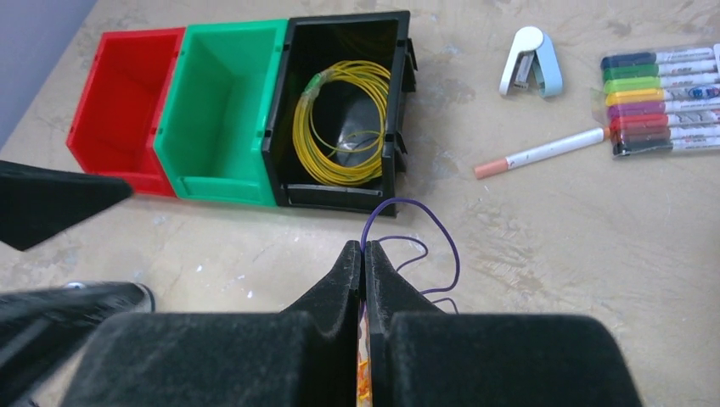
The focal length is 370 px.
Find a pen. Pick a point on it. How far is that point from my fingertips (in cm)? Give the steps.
Where the fingertips would meet: at (362, 247), depth ≈ 15.0 cm
Pen: at (593, 136), depth ≈ 32.9 cm
Forward = object depth − fingertip depth = 32.9 − 15.0 = 17.9 cm
Right of the fingertips ≈ 20.6 cm
Down from the fingertips ≈ -8.1 cm
Straight-line distance = √(forward² + right² + down²) = √(17.9² + 20.6² + (-8.1)²) = 28.5 cm
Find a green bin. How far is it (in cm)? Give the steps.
Pixel: (210, 131)
Edges: (213, 200), (224, 22)
Apparent size = √((224 − 213)² + (200 − 22)²) = 178 px
Actual size ≈ 18.4 cm
Distance = focal length × actual size / apparent size = 370 × 18.4 / 178 = 38.2 cm
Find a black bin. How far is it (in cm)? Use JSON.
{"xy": [329, 40], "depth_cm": 36.7}
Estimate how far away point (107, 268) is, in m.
0.440
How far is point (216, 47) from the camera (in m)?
0.403
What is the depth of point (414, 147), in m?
0.379
